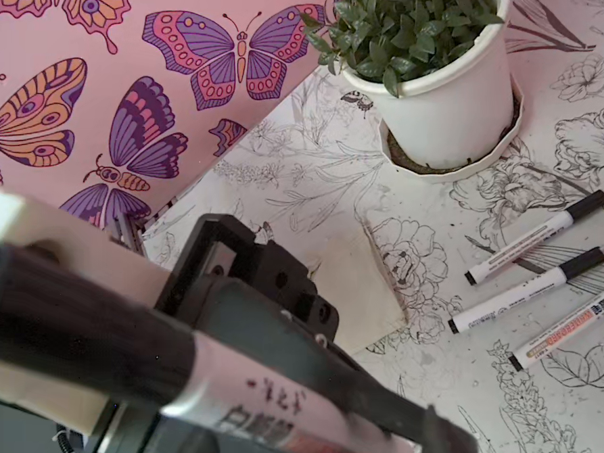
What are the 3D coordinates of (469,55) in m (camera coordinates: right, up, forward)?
(0.140, 0.134, 0.367)

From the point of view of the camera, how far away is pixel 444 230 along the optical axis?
0.468 m

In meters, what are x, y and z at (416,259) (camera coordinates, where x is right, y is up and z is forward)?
(0.118, -0.030, 0.468)

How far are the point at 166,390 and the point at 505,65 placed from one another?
44.9 centimetres

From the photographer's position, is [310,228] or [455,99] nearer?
[455,99]

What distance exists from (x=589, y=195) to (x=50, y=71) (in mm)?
672

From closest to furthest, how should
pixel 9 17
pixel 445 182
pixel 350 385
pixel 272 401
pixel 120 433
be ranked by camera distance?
pixel 272 401
pixel 350 385
pixel 120 433
pixel 445 182
pixel 9 17

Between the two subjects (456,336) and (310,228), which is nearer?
(456,336)

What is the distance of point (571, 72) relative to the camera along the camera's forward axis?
0.477 metres

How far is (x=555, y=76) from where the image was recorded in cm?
48.5

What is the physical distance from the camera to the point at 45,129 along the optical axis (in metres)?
0.669

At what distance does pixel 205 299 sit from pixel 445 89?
1.051ft

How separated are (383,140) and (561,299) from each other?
26.1cm

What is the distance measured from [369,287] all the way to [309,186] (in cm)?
17.6

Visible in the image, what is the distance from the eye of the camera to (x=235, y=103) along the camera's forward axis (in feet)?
2.540

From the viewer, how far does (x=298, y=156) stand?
0.638 m

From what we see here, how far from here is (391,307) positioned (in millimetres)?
450

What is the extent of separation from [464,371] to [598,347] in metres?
0.104

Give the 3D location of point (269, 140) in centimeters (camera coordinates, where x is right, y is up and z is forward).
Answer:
(-4.8, 12.5, 69.2)

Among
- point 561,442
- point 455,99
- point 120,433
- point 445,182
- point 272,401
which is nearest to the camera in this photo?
point 272,401

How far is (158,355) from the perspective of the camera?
74 mm

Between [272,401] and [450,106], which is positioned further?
[450,106]

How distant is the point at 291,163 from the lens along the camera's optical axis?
638mm
